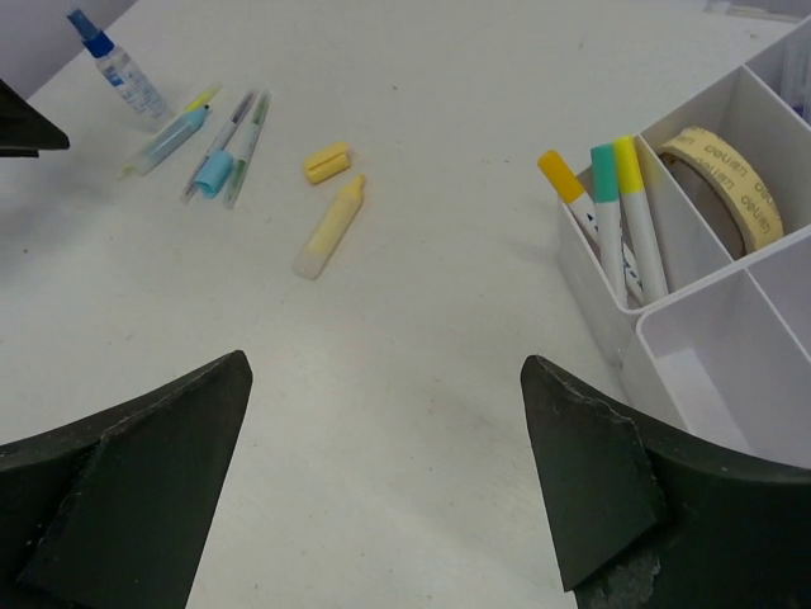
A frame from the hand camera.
<question>Should the hand be moved left or right to match up with the small yellow block located at [327, 161]? Answer in a sentence.</question>
<answer>That's left.</answer>
<question>Can you tell me the distance from the gripper's fingers to the white four-compartment tray located at [714, 360]? Answer in a sentence.</question>
<answer>It's 21.4 cm.</answer>
<question>Tell me the along-axis distance from the gripper's tips to the small yellow block located at [327, 161]. Tell me briefly.</question>
<answer>29.2 cm along the approach axis.</answer>
